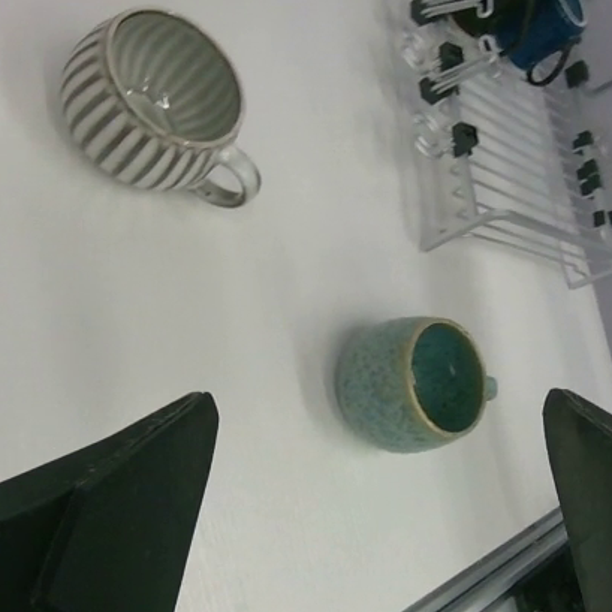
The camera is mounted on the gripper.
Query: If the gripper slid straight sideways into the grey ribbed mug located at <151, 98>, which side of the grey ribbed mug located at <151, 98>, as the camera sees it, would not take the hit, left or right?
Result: Left
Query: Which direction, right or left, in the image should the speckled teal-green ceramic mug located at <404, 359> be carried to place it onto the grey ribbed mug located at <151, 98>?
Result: Left
